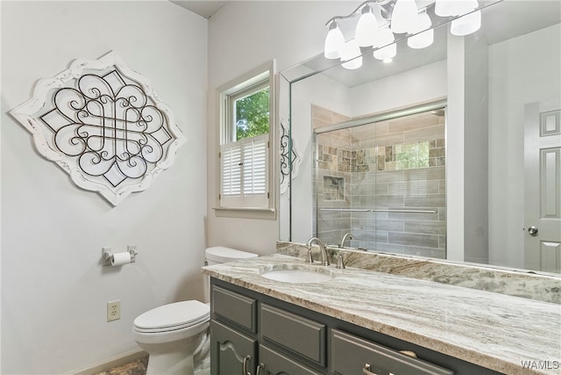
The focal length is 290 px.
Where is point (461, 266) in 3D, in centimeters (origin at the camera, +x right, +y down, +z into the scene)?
(70, 30, 113)

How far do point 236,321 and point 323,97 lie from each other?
4.16 ft

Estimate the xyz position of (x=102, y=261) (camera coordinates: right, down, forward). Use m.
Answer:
(-1.22, 0.50, 2.01)

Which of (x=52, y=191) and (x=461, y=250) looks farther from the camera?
(x=52, y=191)

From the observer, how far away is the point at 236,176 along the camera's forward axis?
2.29 meters

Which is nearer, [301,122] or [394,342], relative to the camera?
[394,342]

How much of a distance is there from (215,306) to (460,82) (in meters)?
1.46

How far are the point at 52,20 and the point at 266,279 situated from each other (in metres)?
2.08

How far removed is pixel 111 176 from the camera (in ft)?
6.73

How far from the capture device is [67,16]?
6.25ft

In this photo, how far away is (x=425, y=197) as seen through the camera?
1.27 m

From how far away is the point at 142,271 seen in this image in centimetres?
219

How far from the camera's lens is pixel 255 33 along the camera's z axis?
212 cm

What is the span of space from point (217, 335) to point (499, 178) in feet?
4.45

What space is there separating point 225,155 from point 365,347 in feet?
6.05

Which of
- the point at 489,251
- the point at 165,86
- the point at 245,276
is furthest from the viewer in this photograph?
the point at 165,86

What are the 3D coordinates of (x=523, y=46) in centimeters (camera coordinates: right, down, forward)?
(85, -49, 103)

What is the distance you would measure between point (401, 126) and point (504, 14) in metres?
0.52

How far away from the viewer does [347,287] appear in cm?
113

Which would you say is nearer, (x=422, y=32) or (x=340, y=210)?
(x=422, y=32)

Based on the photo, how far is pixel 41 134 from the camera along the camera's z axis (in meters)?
1.79

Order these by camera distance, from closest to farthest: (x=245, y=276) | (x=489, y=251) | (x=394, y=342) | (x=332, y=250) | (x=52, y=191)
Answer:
(x=394, y=342)
(x=489, y=251)
(x=245, y=276)
(x=332, y=250)
(x=52, y=191)

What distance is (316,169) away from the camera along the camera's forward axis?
1761 millimetres
